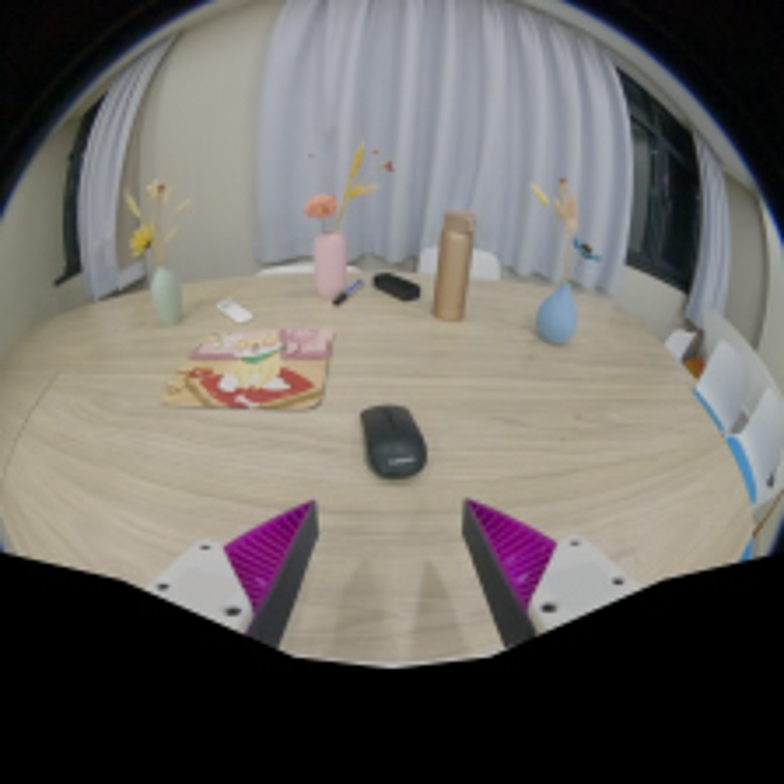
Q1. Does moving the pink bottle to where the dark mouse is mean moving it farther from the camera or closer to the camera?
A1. closer

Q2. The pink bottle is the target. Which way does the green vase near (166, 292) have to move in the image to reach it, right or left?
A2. right

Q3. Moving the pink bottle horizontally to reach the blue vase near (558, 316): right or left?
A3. right

